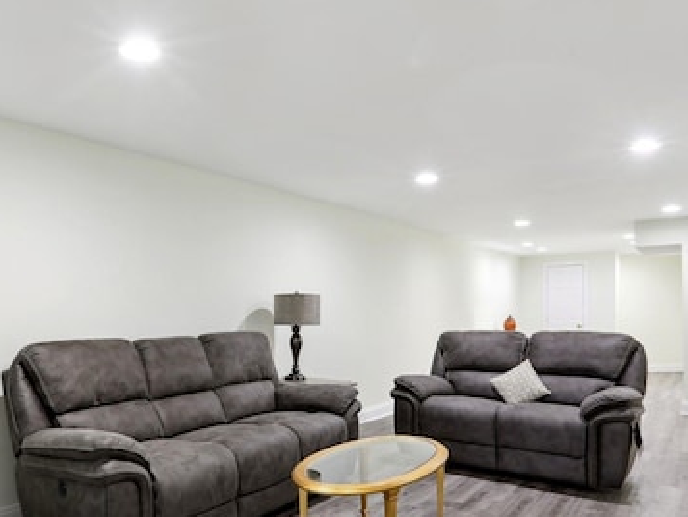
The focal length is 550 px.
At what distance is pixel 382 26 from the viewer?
2321mm

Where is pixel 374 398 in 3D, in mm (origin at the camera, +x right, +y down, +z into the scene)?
(316, 1612, 6369)

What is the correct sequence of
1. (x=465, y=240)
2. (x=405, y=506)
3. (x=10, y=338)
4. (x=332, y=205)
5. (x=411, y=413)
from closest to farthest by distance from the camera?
(x=10, y=338), (x=405, y=506), (x=411, y=413), (x=332, y=205), (x=465, y=240)

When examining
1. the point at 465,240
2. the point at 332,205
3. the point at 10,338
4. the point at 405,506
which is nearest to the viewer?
the point at 10,338

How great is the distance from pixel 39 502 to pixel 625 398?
140 inches

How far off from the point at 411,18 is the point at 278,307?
2.77 meters

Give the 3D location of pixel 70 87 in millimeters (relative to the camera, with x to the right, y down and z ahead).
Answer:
(-1374, -853, 2664)

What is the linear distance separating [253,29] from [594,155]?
3020 millimetres

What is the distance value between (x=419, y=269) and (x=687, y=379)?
318 cm

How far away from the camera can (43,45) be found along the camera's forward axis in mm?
2238

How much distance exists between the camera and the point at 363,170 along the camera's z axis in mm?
4599

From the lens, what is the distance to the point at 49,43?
223 cm

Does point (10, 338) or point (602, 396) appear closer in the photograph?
point (10, 338)

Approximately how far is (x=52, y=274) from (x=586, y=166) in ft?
13.2

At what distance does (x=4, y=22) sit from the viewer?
2036 mm

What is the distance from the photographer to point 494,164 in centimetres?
459

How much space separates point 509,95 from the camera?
10.4 feet

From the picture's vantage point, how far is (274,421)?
3.50 metres

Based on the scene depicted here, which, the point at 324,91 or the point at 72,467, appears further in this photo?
the point at 324,91

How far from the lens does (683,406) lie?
7.01m

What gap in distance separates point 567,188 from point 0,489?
514cm

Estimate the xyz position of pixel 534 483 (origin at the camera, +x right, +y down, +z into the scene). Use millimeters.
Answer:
(1311, 1604, 4089)
